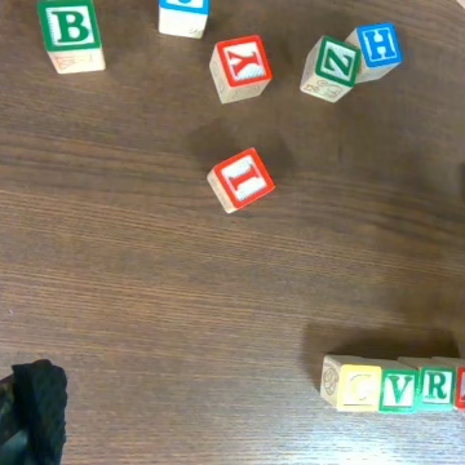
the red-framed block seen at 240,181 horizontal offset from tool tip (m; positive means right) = -0.02
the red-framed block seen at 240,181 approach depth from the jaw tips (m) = 0.18
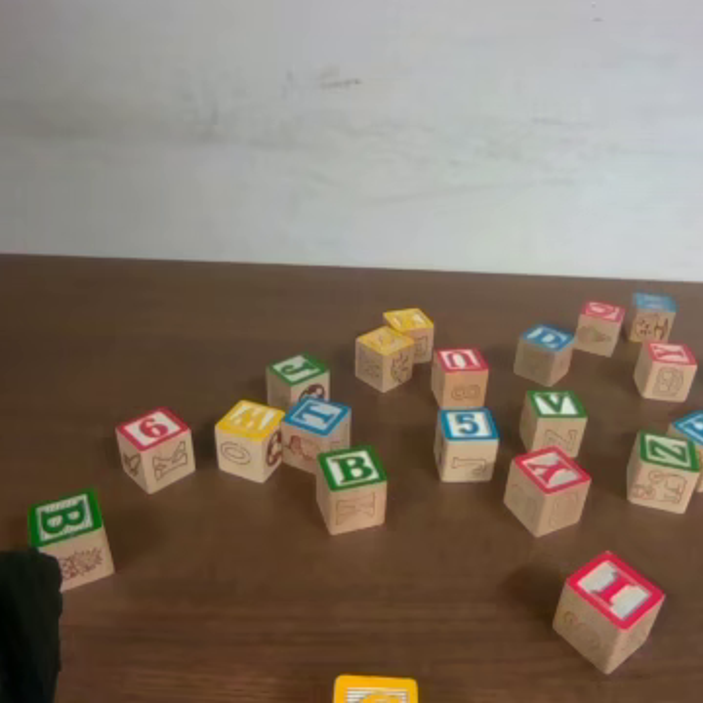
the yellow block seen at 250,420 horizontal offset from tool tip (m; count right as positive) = -0.07
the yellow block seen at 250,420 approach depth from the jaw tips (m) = 0.23
